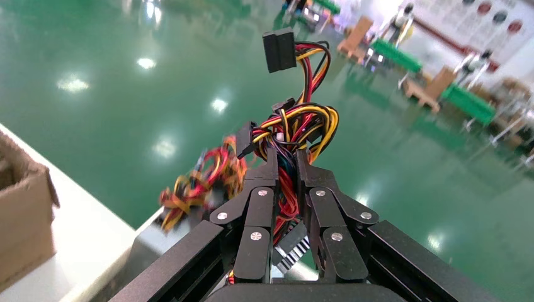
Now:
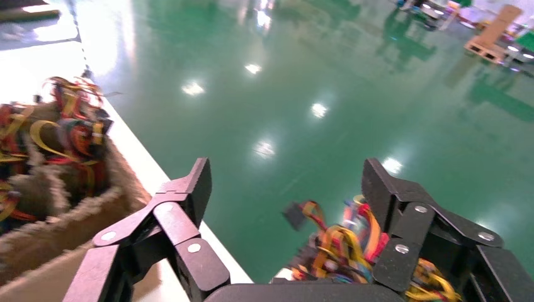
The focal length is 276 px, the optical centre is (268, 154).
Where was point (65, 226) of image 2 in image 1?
out of view
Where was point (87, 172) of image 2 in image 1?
out of view
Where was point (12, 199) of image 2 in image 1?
out of view
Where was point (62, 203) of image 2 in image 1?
out of view
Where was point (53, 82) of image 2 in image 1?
out of view
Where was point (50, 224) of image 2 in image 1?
out of view
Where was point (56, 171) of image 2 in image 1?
out of view
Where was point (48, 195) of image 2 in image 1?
out of view
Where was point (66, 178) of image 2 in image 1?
out of view
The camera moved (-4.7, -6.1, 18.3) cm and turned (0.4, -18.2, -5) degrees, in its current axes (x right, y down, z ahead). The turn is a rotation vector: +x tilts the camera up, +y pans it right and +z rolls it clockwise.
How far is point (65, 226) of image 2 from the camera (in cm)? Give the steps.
In image 1: out of view, so can't triangulate
Estimated depth ≈ 35.5 cm
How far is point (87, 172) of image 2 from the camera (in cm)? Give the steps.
In image 1: out of view, so can't triangulate
Estimated depth ≈ 40.7 cm
